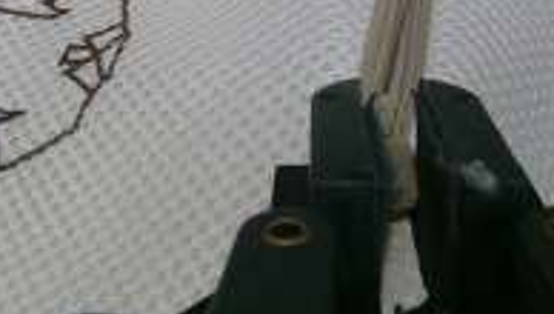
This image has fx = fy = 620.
Q: Depth-wise, which is further back, the surface at (466,95) or the surface at (47,35)? Tell me briefly.
A: Looks like the surface at (47,35).
Q: What's the distance from my viewpoint to the surface at (195,35)? Answer in a sentence.
A: That's 0.183 m.
Q: depth of the surface at (78,44) relative to the surface at (409,281), how much more
Tell me briefly.
A: 0.045 m more distance.
Q: Any idea how far the surface at (312,61) is from the surface at (466,95)? Answer in a sentence.
A: I get 0.083 m.
Q: Can you see whether the surface at (324,129) or the surface at (312,61) is farther from the camera? Tell me briefly.
A: Farther: the surface at (312,61)
